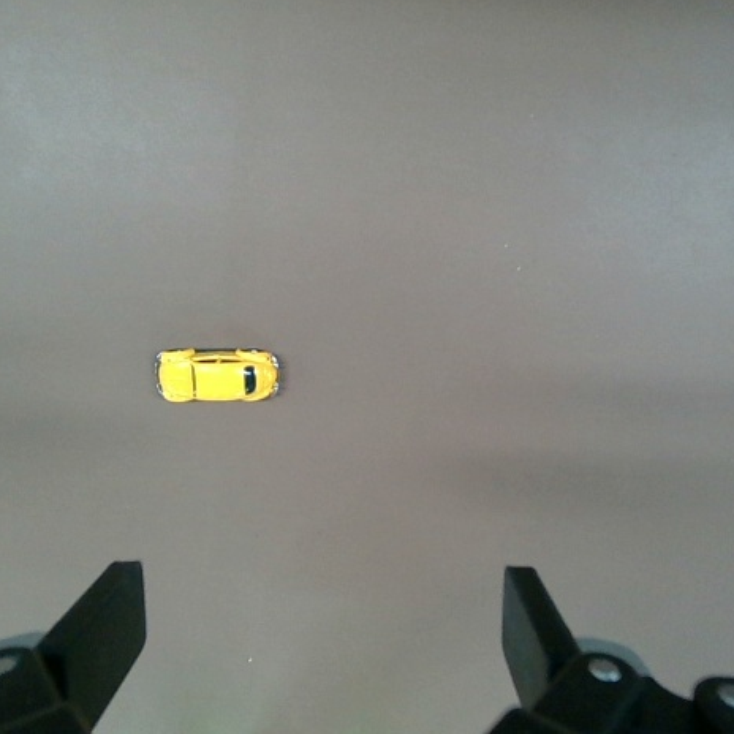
side shift to align with the yellow beetle car	11.6 cm to the left.
fingers to the yellow beetle car forward along the tool axis	37.2 cm.
